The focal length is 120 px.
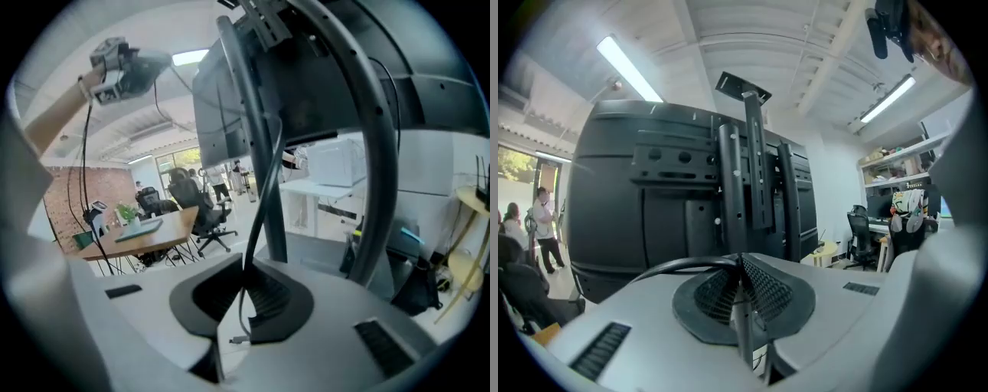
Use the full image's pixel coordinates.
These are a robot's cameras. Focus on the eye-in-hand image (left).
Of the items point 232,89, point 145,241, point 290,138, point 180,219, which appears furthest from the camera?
point 180,219

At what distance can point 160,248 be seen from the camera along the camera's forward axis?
0.43 meters

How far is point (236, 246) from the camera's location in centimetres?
148.7

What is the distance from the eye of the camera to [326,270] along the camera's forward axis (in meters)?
0.28

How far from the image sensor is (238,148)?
396 mm

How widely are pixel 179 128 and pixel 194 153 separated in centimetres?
149.8

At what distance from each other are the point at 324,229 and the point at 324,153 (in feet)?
4.29

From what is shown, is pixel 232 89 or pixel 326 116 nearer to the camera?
pixel 326 116

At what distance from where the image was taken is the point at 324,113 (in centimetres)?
18.1

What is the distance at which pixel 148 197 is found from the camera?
2205mm

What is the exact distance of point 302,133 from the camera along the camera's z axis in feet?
0.75

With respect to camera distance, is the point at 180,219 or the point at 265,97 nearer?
the point at 265,97

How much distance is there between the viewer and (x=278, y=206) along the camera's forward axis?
24.3 cm

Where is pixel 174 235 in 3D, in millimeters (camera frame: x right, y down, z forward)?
(-343, 196, 493)

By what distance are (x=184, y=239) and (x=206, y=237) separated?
125.3cm

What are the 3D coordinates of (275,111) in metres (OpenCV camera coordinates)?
(0.077, -0.213, 0.251)

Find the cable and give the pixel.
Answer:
(267,188)

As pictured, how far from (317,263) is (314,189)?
0.45 meters
